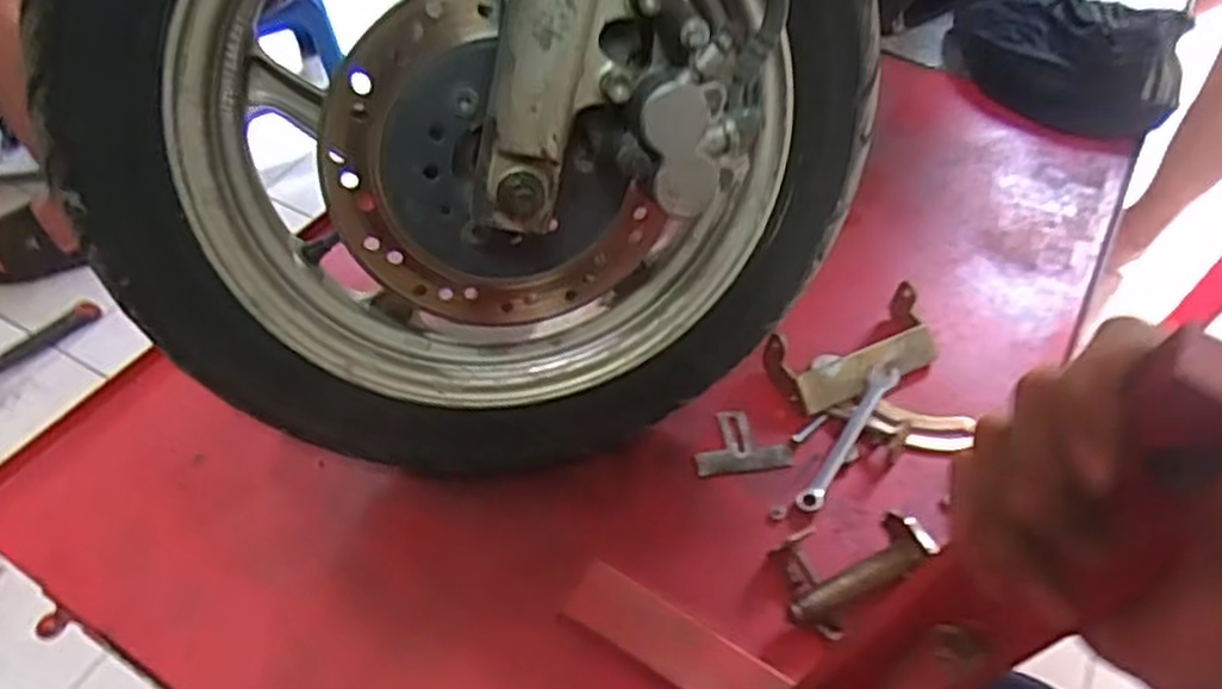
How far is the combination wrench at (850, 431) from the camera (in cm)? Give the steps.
Edge pixels: (891, 366), (801, 511)
Actual span across the view: about 12.3 cm
Apparent span = sqrt((891 - 801)^2 + (511 - 366)^2) = 171 px
Focal length: about 870 px
Distance = focal length * actual span / apparent span = 870 * 12.3 / 171 = 62.6 cm
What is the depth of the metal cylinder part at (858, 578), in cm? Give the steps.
Edge pixels: (791, 622), (914, 516)
Actual span across the view: about 10.3 cm
Apparent span = sqrt((914 - 791)^2 + (622 - 516)^2) = 162 px
Distance = focal length * actual span / apparent span = 870 * 10.3 / 162 = 55.3 cm
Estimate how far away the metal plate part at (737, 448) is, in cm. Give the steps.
Edge pixels: (693, 459), (793, 448)
Actual span across the view: about 7.3 cm
Apparent span = sqrt((793 - 693)^2 + (459 - 448)^2) = 101 px
Distance = focal length * actual span / apparent span = 870 * 7.3 / 101 = 62.9 cm
